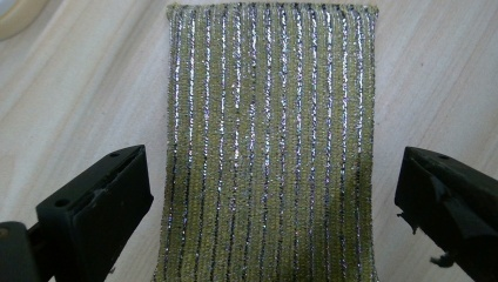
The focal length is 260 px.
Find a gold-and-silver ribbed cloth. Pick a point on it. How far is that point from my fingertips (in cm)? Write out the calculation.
Where the fingertips would meet: at (270, 158), depth ~ 11.4 cm
Gold-and-silver ribbed cloth: at (267, 219), depth ~ 9.9 cm
Forward = object depth - fingertip depth = 9.9 - 11.4 = -1.5 cm
Right of the fingertips ~ -0.3 cm
Down from the fingertips ~ 2.3 cm
Total distance = sqrt(forward**2 + right**2 + down**2) = sqrt((-1.5)**2 + (-0.3)**2 + 2.3**2) = 2.8 cm
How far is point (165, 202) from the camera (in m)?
0.102
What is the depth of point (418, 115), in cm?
11.9
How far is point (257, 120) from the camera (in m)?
0.101
